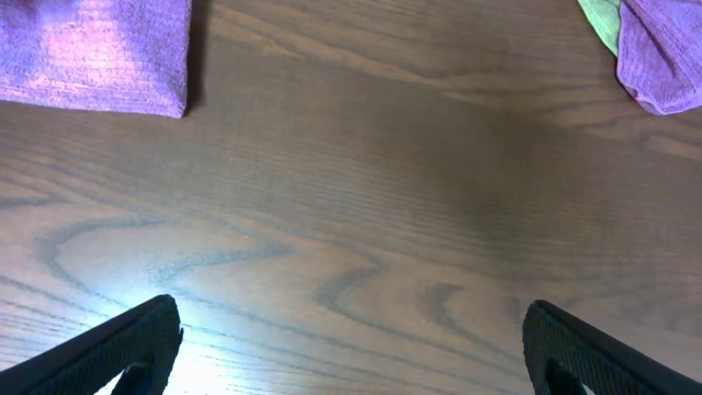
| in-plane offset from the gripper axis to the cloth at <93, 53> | Left by 21 centimetres / up by 6 centimetres |
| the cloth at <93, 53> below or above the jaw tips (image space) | Above |
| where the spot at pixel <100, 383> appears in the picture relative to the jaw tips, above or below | Below |
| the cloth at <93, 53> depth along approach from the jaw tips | 25 centimetres |
